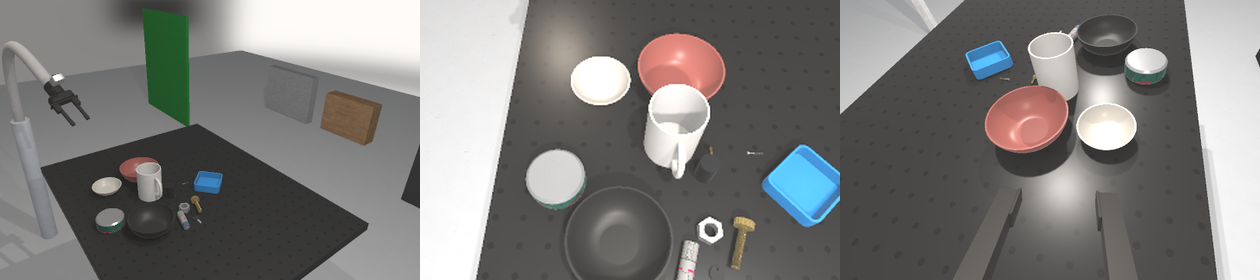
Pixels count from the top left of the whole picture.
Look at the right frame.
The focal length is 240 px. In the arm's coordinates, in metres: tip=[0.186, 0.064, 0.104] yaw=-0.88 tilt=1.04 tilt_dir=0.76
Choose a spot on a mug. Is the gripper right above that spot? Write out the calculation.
Mug: at (1057, 67)
Going straight down, the gripper lands at: (1083, 256)
Offset right in the picture ≈ -0.043 m
Offset up in the picture ≈ 0.281 m
Picture right, in the arm's axes = (cos(yaw), sin(yaw)) = (cos(-0.88), sin(-0.88)) = (0.637, -0.771)
Picture up, in the arm's axes = (-sin(yaw), cos(yaw)) = (0.771, 0.637)
Move = offset right × picture right + offset up × picture up = -0.043 × (0.637, -0.771) + 0.281 × (0.771, 0.637) = (0.189, 0.212) m
Goal = tip + move = (0.186, 0.064) + (0.189, 0.212) = (0.375, 0.276) m
Length of the move = √(0.189² + 0.212²) = 0.284 m
Lined up (within 0.02 m)? 0.284 ≥ 0.02, so no
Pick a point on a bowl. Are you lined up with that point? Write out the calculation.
Bowl: at (1106, 126)
Going straight down, the gripper lands at: (1083, 256)
Offset right in the picture ≈ 0.040 m
Offset up in the picture ≈ 0.207 m
Picture right, in the arm's axes = (cos(yaw), sin(yaw)) = (cos(-0.88), sin(-0.88)) = (0.637, -0.771)
Picture up, in the arm's axes = (-sin(yaw), cos(yaw)) = (0.771, 0.637)
Move = offset right × picture right + offset up × picture up = 0.040 × (0.637, -0.771) + 0.207 × (0.771, 0.637) = (0.185, 0.101) m
Goal = tip + move = (0.186, 0.064) + (0.185, 0.101) = (0.371, 0.165) m
Length of the move = √(0.185² + 0.101²) = 0.211 m
Lined up (within 0.02 m)? 0.211 ≥ 0.02, so no
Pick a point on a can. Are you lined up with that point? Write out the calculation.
Can: at (1145, 66)
Going straight down, the gripper lands at: (1083, 256)
Offset right in the picture ≈ 0.124 m
Offset up in the picture ≈ 0.332 m
Picture right, in the arm's axes = (cos(yaw), sin(yaw)) = (cos(-0.88), sin(-0.88)) = (0.637, -0.771)
Picture up, in the arm's axes = (-sin(yaw), cos(yaw)) = (0.771, 0.637)
Move = offset right × picture right + offset up × picture up = 0.124 × (0.637, -0.771) + 0.332 × (0.771, 0.637) = (0.335, 0.116) m
Goal = tip + move = (0.186, 0.064) + (0.335, 0.116) = (0.521, 0.180) m
Length of the move = √(0.335² + 0.116²) = 0.355 m
Lined up (within 0.02 m)? 0.355 ≥ 0.02, so no
